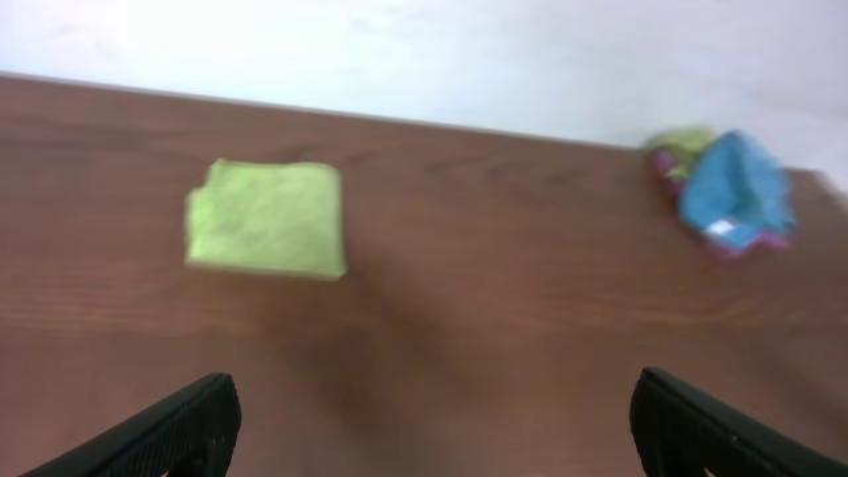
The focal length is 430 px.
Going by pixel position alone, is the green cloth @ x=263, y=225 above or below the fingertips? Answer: above
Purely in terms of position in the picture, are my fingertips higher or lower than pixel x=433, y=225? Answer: lower
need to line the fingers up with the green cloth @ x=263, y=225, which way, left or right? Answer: left
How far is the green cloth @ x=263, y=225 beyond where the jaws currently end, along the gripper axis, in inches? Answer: 13.0
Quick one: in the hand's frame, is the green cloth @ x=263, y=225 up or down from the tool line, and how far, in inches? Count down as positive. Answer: 4.3
